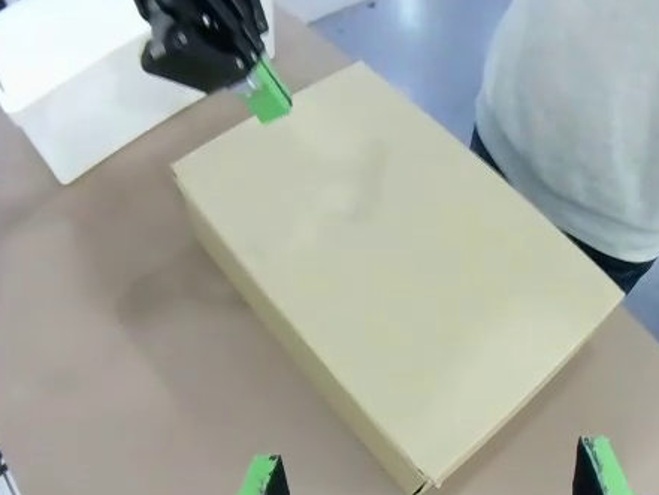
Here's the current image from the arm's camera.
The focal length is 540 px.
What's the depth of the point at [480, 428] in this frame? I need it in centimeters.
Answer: Approximately 34 cm.
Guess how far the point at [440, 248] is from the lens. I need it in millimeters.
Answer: I'd estimate 408 mm.
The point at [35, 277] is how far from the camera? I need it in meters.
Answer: Around 0.55 m.
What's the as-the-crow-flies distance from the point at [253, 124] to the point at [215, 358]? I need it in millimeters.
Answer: Around 218 mm, point to point.
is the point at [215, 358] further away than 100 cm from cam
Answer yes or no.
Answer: no
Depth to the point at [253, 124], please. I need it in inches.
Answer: About 19 in.
